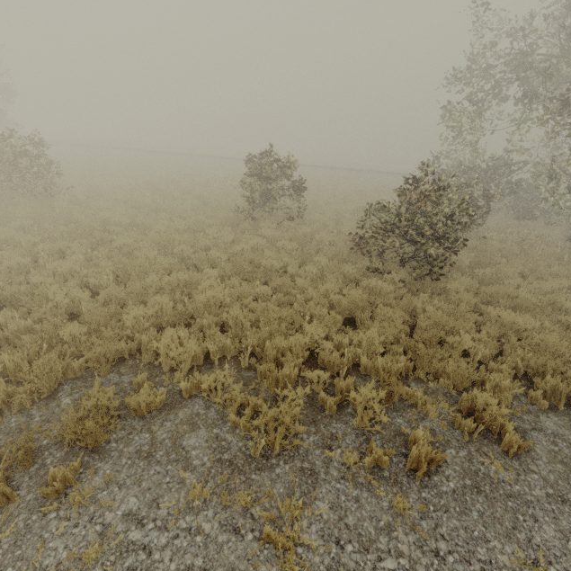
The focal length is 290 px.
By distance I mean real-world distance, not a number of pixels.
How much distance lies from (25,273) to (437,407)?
9451 millimetres

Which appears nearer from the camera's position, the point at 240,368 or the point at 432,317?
the point at 240,368

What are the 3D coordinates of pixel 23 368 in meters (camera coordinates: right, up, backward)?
(-3.61, -1.14, -3.97)

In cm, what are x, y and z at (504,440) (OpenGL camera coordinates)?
(295, -208, -388)

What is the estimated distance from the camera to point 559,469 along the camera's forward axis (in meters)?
3.76

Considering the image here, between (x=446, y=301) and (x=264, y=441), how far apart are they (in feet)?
20.1

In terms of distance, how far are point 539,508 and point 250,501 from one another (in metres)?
3.33

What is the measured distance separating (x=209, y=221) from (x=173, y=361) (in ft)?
26.4

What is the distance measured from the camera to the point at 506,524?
3.15 meters

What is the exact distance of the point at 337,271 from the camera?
8514mm

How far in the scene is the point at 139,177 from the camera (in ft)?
68.1

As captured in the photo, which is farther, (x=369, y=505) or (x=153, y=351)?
(x=153, y=351)

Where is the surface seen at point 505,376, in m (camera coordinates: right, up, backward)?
(3.73, -1.53, -4.86)

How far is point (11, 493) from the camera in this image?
285 cm

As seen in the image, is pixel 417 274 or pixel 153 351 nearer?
pixel 153 351

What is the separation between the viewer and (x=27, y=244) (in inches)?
311

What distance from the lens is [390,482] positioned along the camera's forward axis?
11.3 ft

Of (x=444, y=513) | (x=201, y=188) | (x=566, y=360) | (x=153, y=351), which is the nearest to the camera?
(x=444, y=513)

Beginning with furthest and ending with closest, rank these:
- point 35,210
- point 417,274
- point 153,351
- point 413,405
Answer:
point 35,210 > point 417,274 > point 153,351 > point 413,405

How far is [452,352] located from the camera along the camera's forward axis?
576 cm

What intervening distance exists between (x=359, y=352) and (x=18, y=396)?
5072 mm

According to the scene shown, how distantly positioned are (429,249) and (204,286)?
600 cm

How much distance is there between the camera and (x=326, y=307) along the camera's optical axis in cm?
675
